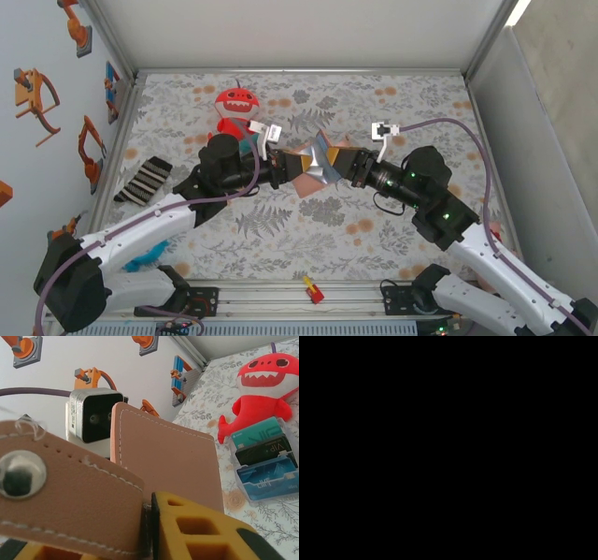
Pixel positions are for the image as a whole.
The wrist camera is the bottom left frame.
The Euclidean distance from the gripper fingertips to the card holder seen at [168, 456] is 3.5cm.
